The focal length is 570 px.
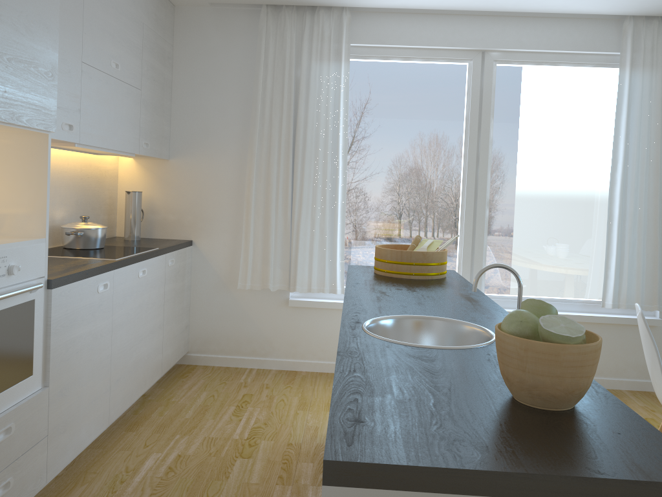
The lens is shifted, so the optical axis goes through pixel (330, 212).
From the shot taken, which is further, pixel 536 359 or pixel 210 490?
pixel 210 490

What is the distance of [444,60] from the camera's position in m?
4.29

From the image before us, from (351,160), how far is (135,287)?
73.8 inches

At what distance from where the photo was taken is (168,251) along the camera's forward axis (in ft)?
12.4

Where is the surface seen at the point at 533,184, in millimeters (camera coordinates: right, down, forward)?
(1524, -207, 4303)

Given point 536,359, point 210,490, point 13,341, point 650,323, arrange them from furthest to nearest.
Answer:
point 650,323 → point 210,490 → point 13,341 → point 536,359

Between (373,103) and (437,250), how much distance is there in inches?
66.9

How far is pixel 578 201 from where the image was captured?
4294 millimetres

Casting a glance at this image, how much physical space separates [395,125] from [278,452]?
2464 millimetres

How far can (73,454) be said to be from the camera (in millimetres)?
2599

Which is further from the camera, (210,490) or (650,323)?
(650,323)

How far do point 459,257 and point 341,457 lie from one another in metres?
3.58

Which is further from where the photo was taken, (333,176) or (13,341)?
(333,176)

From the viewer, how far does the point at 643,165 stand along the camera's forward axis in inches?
161

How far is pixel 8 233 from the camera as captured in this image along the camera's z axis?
2327 mm

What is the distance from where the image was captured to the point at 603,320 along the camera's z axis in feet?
13.7

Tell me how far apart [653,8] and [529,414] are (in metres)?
3.78

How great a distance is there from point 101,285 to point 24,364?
64 centimetres

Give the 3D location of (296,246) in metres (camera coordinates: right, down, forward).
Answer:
(-0.25, 0.25, 4.19)

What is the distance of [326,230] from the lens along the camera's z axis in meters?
4.19

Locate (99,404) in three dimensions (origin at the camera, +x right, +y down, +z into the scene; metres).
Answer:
(-1.15, 0.95, 2.84)

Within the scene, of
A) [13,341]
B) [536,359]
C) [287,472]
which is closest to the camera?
[536,359]

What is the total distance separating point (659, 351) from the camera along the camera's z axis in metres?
4.21
